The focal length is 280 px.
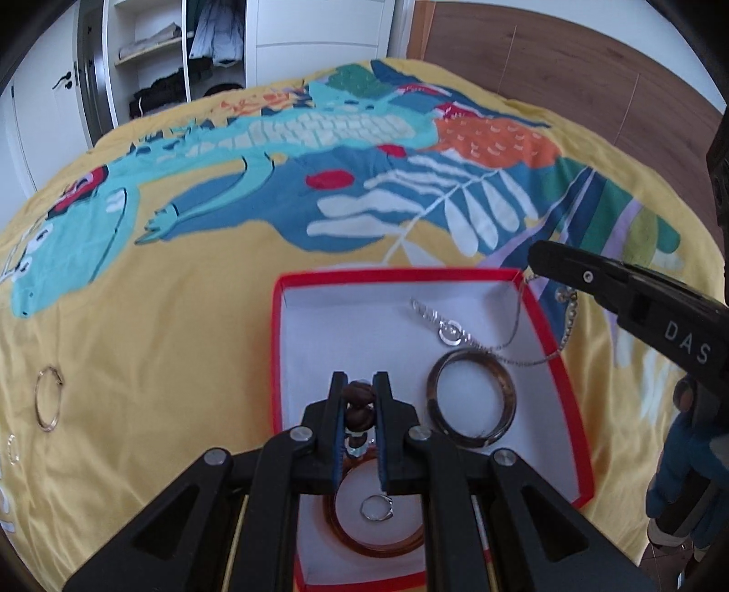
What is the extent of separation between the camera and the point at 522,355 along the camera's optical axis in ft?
0.67

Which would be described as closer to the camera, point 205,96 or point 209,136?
point 209,136

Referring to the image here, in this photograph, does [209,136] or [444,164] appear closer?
[444,164]

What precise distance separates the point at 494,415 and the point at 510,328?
7.9cm

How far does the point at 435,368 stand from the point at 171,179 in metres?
0.44

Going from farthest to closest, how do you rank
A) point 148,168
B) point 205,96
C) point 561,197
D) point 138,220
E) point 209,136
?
1. point 205,96
2. point 209,136
3. point 148,168
4. point 561,197
5. point 138,220

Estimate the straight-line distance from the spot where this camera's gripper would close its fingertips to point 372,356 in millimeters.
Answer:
70

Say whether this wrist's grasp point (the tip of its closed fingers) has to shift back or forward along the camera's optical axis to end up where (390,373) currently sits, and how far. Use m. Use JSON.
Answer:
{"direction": "forward", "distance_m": 0.064}

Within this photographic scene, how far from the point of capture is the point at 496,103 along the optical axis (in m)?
0.52

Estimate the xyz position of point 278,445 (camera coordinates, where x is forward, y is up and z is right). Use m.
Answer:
(0.072, -0.040, -0.024)

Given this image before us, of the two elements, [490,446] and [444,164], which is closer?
[490,446]

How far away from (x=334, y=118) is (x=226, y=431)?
584mm

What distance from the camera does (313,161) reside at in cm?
36.0

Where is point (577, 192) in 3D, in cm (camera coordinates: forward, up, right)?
(30.7, 17.6, 33.3)

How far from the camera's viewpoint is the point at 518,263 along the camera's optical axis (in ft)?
0.88

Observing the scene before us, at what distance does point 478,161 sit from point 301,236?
1.109 feet

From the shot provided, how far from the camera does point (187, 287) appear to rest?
216mm

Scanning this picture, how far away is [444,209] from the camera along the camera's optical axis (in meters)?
0.31

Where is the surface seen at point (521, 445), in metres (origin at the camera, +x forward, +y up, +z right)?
(0.166, -0.103, 0.120)

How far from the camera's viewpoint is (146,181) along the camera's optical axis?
328 millimetres

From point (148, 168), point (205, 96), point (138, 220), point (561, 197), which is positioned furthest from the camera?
point (205, 96)

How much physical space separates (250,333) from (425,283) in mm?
140

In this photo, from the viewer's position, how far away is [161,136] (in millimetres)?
435

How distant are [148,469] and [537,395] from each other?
0.985 feet

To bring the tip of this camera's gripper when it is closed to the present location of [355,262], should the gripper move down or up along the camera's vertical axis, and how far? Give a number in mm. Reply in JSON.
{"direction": "up", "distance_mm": 75}

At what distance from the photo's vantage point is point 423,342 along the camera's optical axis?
0.689ft

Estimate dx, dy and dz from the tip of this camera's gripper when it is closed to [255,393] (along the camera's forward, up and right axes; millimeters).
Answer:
(44, -23, -71)
